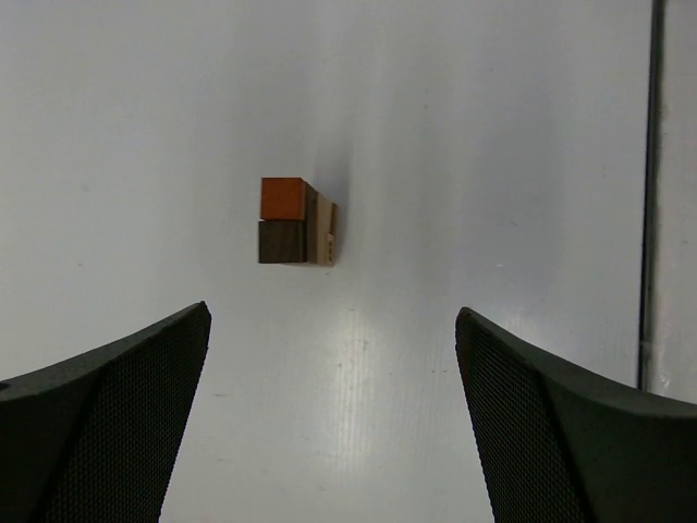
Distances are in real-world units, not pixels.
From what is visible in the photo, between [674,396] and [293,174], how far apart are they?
39.4 centimetres

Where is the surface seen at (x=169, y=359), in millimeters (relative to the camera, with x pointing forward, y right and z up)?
(117, -49, -26)

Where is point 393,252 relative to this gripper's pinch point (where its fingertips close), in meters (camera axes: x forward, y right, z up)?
(0.256, 0.050, 0.029)

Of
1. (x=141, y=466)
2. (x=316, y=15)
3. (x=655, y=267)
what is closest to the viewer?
(x=141, y=466)

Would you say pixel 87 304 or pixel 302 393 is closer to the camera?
pixel 302 393

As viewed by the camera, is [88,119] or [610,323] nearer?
[610,323]

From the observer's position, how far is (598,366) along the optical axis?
0.38 metres

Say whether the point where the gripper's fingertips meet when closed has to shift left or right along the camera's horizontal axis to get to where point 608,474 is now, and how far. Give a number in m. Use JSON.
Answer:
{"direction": "right", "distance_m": 0.045}

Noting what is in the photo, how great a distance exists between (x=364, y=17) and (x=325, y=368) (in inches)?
13.60

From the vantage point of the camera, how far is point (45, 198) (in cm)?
46.4

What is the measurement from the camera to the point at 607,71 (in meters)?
0.38

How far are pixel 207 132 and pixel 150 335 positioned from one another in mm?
373

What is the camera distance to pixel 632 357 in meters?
0.37

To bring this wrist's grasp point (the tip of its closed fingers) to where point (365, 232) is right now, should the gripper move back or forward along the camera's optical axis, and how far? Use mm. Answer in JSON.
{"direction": "forward", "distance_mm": 261}

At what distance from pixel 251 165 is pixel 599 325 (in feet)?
1.18

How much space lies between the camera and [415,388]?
1.310 ft

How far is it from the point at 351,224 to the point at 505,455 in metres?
0.32

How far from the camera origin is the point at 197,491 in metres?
0.43

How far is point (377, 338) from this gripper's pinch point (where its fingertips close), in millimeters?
264

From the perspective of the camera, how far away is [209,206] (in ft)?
1.43

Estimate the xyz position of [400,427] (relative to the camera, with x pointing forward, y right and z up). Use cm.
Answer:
(40.0, 5.0, -15.4)

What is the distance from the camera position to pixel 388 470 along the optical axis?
1.316ft

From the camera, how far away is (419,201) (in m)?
0.40

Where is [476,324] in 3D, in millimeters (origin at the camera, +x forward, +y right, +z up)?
(125, 38, -18)

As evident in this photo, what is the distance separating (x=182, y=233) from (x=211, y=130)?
111 mm

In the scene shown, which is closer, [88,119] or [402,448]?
[402,448]

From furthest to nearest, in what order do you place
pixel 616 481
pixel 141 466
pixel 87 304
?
pixel 87 304
pixel 141 466
pixel 616 481
